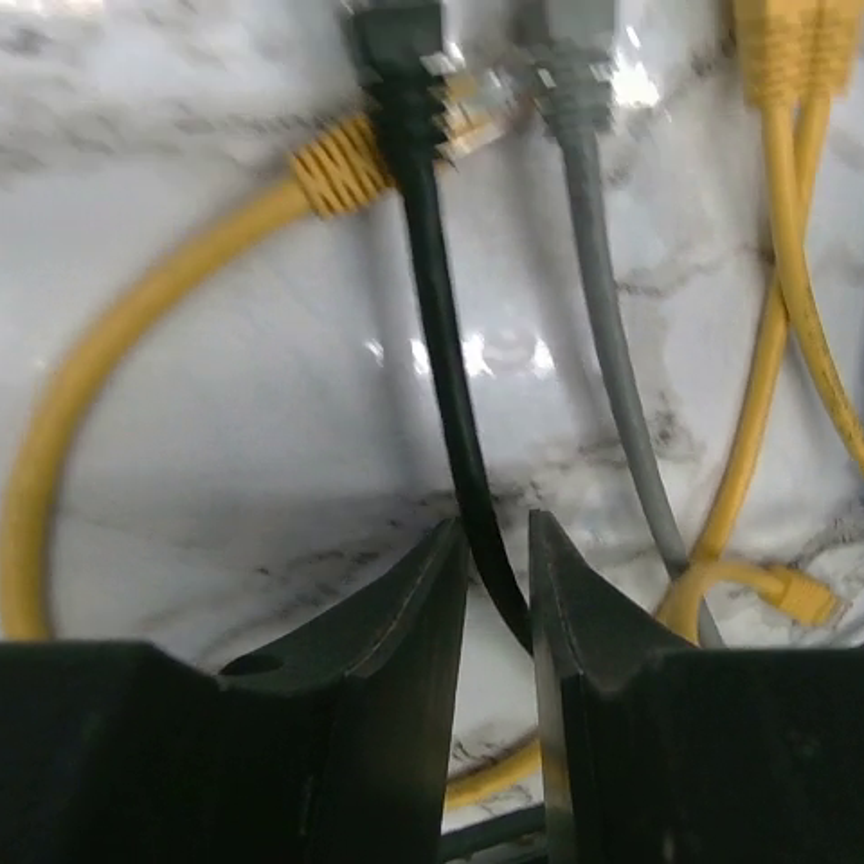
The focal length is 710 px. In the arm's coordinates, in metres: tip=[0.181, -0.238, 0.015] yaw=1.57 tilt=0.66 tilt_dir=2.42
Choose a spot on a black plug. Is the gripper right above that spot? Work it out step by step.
Black plug: pixel (396, 44)
Going straight down, the gripper lands at: (487, 529)
Error right in the image ≈ -0.018 m
Error up in the image ≈ 0.088 m
Image right, in the arm's axes = (cos(yaw), sin(yaw)) = (cos(1.57), sin(1.57)) = (0.001, 1.000)
Image up, in the arm's axes = (-sin(yaw), cos(yaw)) = (-1.000, 0.001)
Move = error right × image right + error up × image up = -0.018 × (0.001, 1.000) + 0.088 × (-1.000, 0.001) = (-0.088, -0.018) m
Target = tip + move = (0.181, -0.238) + (-0.088, -0.018) = (0.093, -0.256) m
Length of the move = √((-0.088)² + (-0.018)²) = 0.090 m
Lined up (within 0.02 m)? 0.090 ≥ 0.02, so no
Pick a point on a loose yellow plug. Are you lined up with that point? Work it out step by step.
Loose yellow plug: pixel (346, 171)
Going straight down, the gripper lands at: (487, 529)
Error right in the image ≈ -0.024 m
Error up in the image ≈ 0.071 m
Image right, in the arm's axes = (cos(yaw), sin(yaw)) = (cos(1.57), sin(1.57)) = (0.001, 1.000)
Image up, in the arm's axes = (-sin(yaw), cos(yaw)) = (-1.000, 0.001)
Move = error right × image right + error up × image up = -0.024 × (0.001, 1.000) + 0.071 × (-1.000, 0.001) = (-0.071, -0.024) m
Target = tip + move = (0.181, -0.238) + (-0.071, -0.024) = (0.110, -0.262) m
Length of the move = √((-0.071)² + (-0.024)²) = 0.075 m
Lined up (within 0.02 m)? 0.075 ≥ 0.02, so no
